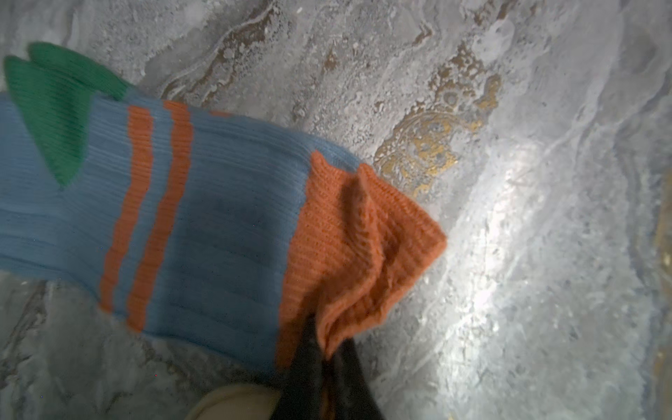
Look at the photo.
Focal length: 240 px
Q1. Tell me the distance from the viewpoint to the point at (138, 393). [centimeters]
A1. approximately 11.7 cm

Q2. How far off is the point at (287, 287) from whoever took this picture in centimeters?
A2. approximately 9.3 cm

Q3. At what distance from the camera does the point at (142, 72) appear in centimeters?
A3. approximately 12.1 cm

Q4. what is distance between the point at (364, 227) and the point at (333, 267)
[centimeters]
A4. approximately 1.9 cm

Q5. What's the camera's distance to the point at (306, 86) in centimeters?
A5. approximately 10.6 cm

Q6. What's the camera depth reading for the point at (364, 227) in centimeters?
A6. approximately 8.5 cm

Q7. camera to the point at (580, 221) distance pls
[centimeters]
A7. approximately 8.6 cm

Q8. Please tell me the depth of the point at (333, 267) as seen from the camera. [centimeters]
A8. approximately 8.9 cm

